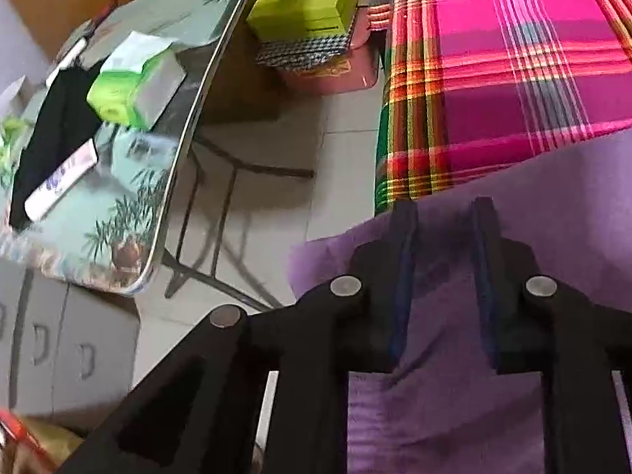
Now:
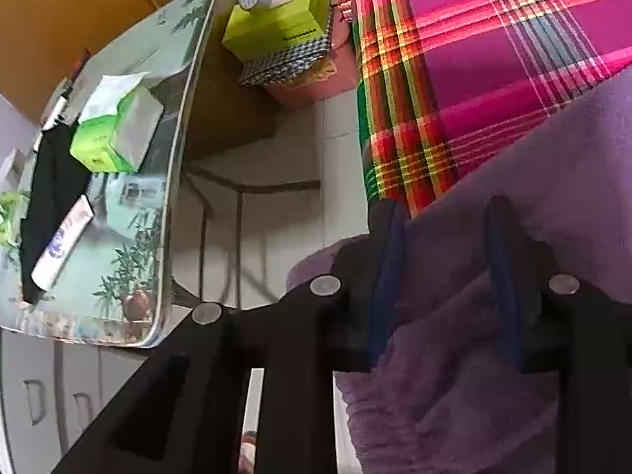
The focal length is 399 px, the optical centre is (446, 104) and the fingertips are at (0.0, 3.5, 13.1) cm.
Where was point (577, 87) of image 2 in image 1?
[565, 146]
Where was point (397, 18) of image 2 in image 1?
[426, 54]
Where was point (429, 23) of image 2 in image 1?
[453, 65]
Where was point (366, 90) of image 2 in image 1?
[390, 113]
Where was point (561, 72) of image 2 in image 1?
[555, 132]
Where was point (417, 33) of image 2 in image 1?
[441, 72]
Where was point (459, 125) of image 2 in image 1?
[463, 161]
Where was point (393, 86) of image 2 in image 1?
[414, 115]
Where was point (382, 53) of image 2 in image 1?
[409, 84]
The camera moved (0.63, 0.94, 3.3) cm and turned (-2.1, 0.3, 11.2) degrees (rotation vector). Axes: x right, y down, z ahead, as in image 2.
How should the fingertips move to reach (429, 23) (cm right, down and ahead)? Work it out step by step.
Match in image 1: (453, 65)
Lens distortion: small
Without the rotation = (453, 65) rotated by (2.1, -0.3, -11.2) degrees = (442, 50)
Disparity in y = 50 - 23 = 27 px
Pixels from centre = 50 - 104 = -54 px
Depth = (focal length * move down - pixels from centre * move ahead) / disparity = (399 * 0.94 - (-54) * 3.3) / 27 = (375.06 - (-178.2)) / 27 = 553.26 / 27 = 20.5 cm
Right of the camera = (x - centre x) * depth / focal length = (429 - 446) * 20.5 / 399 = -0.9 cm
Down from the camera = (y - centre y) * depth / focal length = (23 - 104) * 20.5 / 399 = -4.2 cm
From the fingertips = (right, down, depth) - fingertips = (-0.9, -4.2, 20.5) - (0.0, 3.5, 13.1) = (-0.9, -7.7, 7.4) cm
Between the fingers? no
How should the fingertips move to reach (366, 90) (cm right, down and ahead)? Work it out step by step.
Match in image 1: (390, 113)
Lens distortion: small
Without the rotation = (390, 113) rotated by (2.1, -0.3, -11.2) degrees = (389, 109)
Disparity in x = 389 - 366 = 23 px
Pixels from centre = 389 - 446 = -57 px
Depth = (focal length * move right - pixels from centre * move ahead) / disparity = (399 * 0.63 - (-57) * 3.3) / 23 = (251.37 - (-188.1)) / 23 = 439.47 / 23 = 19.1 cm
Right of the camera = (x - centre x) * depth / focal length = (366 - 446) * 19.1 / 399 = -3.8 cm
Down from the camera = (y - centre y) * depth / focal length = (90 - 104) * 19.1 / 399 = -0.7 cm
From the fingertips = (right, down, depth) - fingertips = (-3.8, -0.7, 19.1) - (0.0, 3.5, 13.1) = (-3.8, -4.2, 6.0) cm
Between the fingers? no
